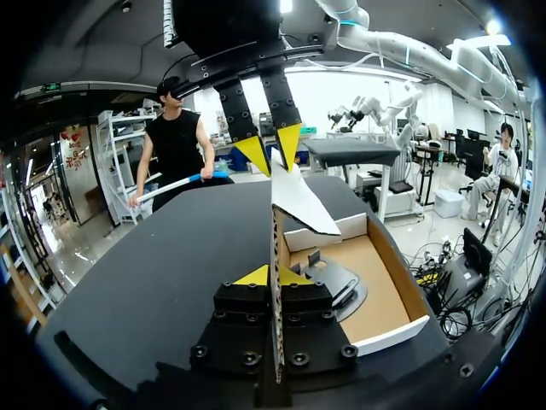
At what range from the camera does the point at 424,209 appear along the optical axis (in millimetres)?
1640

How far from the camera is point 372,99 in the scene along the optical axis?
1071mm

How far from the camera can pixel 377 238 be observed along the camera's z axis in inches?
9.17

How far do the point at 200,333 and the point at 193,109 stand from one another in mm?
4935

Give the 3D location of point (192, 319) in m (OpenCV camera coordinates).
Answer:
(-0.106, 0.152, 0.177)

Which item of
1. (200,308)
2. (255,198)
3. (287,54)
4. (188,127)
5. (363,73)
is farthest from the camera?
(363,73)

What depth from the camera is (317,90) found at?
154.56 inches

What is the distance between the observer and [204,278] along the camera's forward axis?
24.9 cm

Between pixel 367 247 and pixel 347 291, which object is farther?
pixel 367 247

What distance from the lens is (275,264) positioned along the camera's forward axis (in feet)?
0.314

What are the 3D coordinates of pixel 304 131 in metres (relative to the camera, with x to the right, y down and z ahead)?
(0.726, -1.693, 4.175)

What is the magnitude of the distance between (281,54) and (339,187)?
0.482 meters

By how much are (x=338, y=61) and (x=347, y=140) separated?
3419 millimetres

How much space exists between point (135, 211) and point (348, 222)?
3131mm

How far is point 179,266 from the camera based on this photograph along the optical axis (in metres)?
0.276

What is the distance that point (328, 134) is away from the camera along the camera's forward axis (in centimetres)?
395.5

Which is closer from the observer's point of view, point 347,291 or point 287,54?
point 287,54

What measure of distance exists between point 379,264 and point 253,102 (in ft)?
16.161

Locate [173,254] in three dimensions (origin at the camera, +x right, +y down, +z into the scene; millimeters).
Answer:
(-204, 108, 312)

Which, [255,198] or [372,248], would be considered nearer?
[372,248]

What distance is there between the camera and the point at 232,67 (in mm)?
112

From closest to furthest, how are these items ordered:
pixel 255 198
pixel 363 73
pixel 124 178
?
1. pixel 255 198
2. pixel 124 178
3. pixel 363 73

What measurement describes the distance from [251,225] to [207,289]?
7.13 inches
